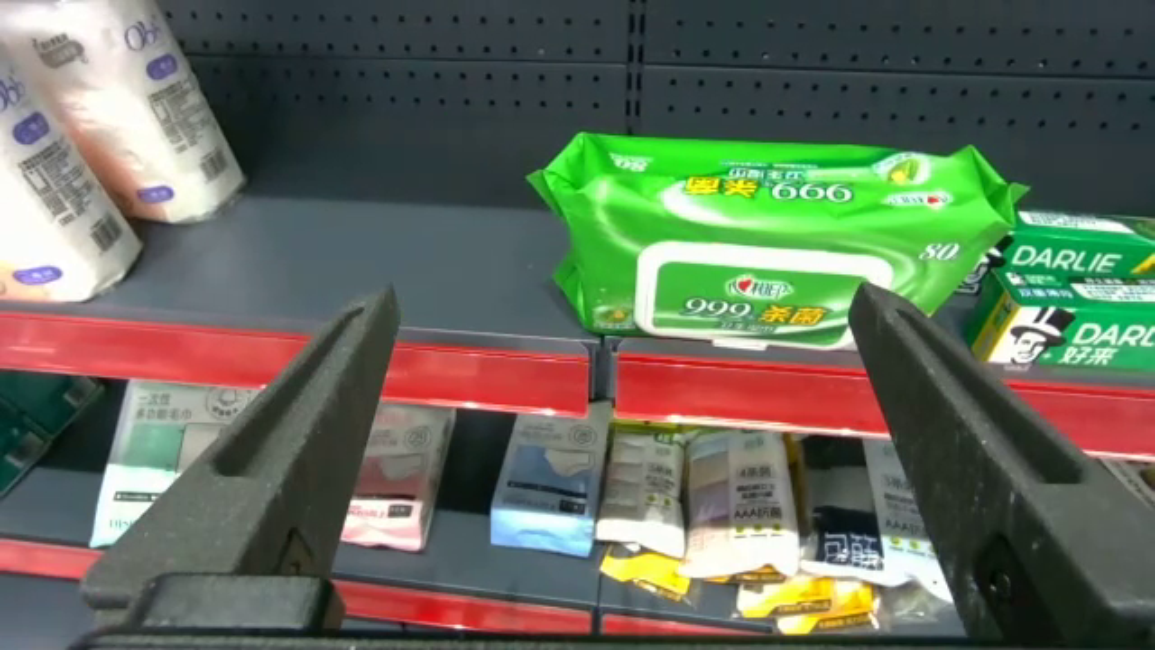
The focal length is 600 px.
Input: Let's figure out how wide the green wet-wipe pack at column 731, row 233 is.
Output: Roughly 9.9 centimeters.
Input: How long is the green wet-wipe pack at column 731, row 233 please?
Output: About 18.3 centimeters.
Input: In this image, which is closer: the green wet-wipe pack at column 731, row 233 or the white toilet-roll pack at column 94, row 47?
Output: The green wet-wipe pack, it seems.
